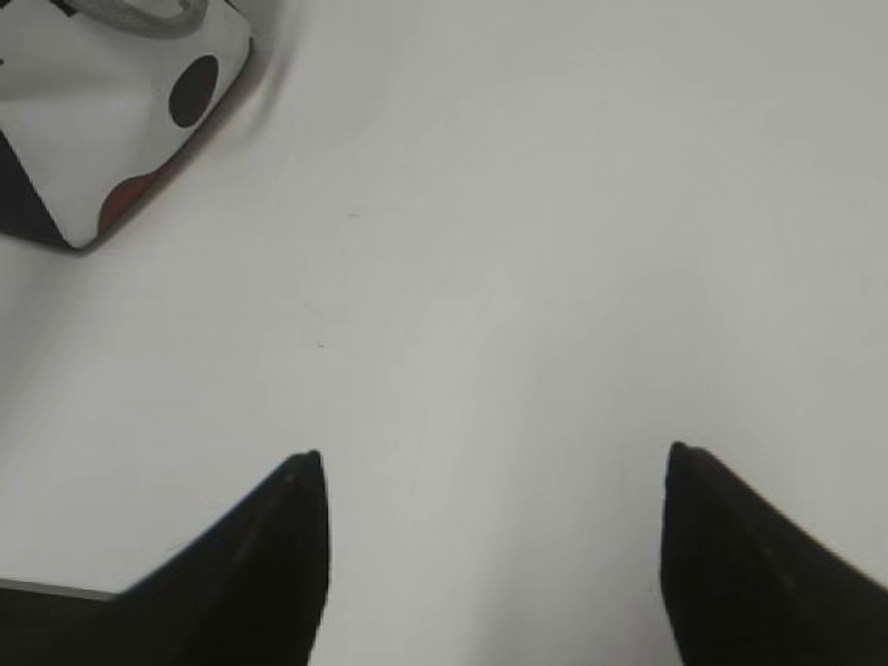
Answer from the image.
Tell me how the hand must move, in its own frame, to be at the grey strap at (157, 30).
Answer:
left by 17.1 cm / up by 5.6 cm / forward by 34.5 cm
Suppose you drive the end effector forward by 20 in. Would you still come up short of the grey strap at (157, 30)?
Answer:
no
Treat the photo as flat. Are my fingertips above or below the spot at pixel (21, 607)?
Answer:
above
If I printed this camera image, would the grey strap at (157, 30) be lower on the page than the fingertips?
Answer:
no
